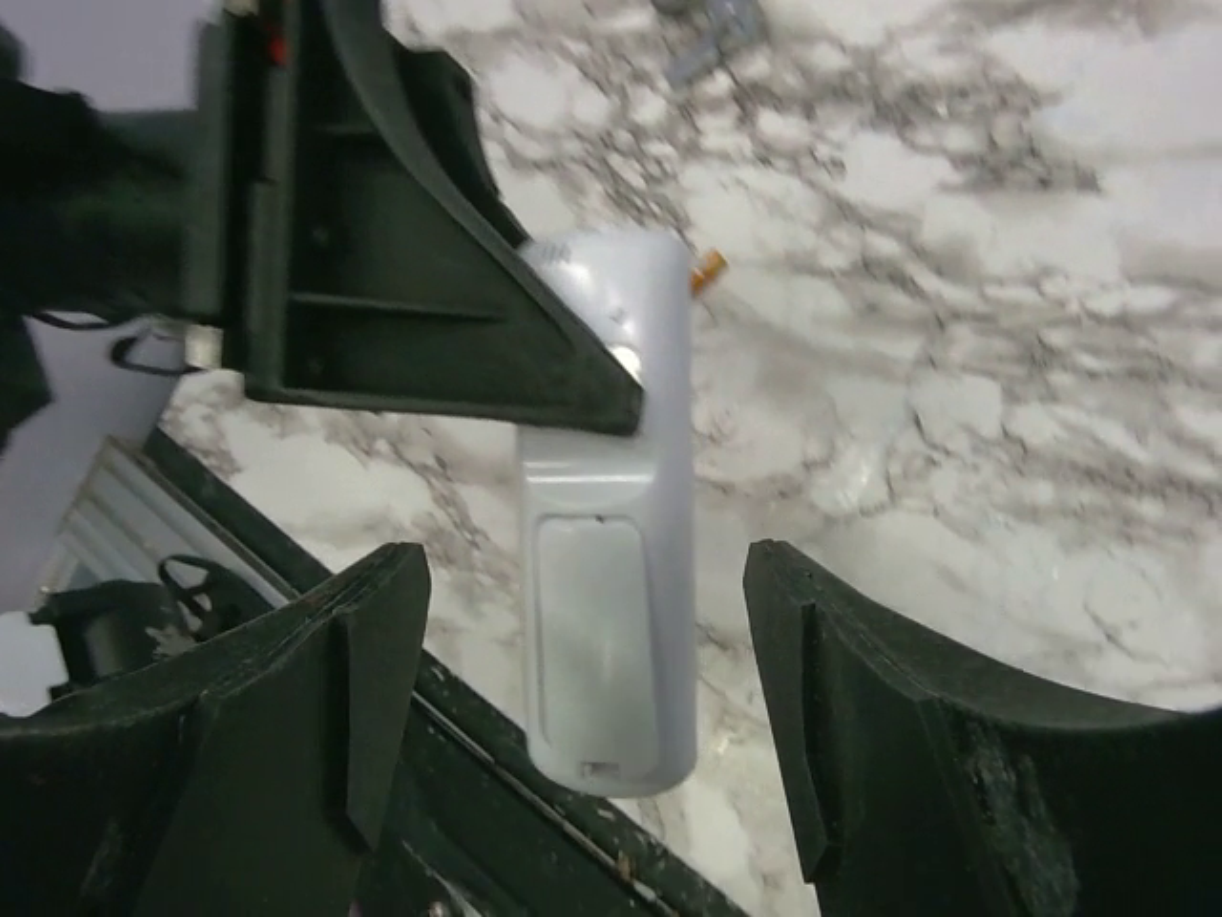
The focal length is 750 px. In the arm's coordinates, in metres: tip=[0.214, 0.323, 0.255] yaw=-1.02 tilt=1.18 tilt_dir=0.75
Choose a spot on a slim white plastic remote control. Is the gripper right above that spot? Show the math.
Slim white plastic remote control: pixel (608, 593)
Going straight down, the gripper lands at: (647, 577)
Offset right in the image ≈ -0.010 m
Offset up in the image ≈ -0.003 m
Image right, in the arm's axes = (cos(yaw), sin(yaw)) = (cos(-1.02), sin(-1.02)) = (0.523, -0.852)
Image up, in the arm's axes = (-sin(yaw), cos(yaw)) = (0.852, 0.523)
Move = offset right · image right + offset up · image up = -0.010 · (0.523, -0.852) + (-0.003) · (0.852, 0.523) = (-0.008, 0.007) m
New position = tip + move = (0.214, 0.323) + (-0.008, 0.007) = (0.206, 0.330) m
Distance to move = √((-0.008)² + 0.007²) = 0.011 m
Lined up (within 0.02 m)? 0.011 < 0.02, so yes
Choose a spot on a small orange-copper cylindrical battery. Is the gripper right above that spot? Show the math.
Small orange-copper cylindrical battery: pixel (711, 266)
Going straight down, the gripper lands at: (647, 577)
Offset right in the image ≈ -0.043 m (measured parallel to the ground, though from here the point appears right of the landing spot)
Offset up in the image ≈ 0.196 m
Image right, in the arm's axes = (cos(yaw), sin(yaw)) = (cos(-1.02), sin(-1.02)) = (0.523, -0.852)
Image up, in the arm's axes = (-sin(yaw), cos(yaw)) = (0.852, 0.523)
Move = offset right · image right + offset up · image up = -0.043 · (0.523, -0.852) + 0.196 · (0.852, 0.523) = (0.145, 0.139) m
New position = tip + move = (0.214, 0.323) + (0.145, 0.139) = (0.359, 0.462) m
Distance to move = √(0.145² + 0.139²) = 0.201 m
Lined up (within 0.02 m)? 0.201 ≥ 0.02, so no
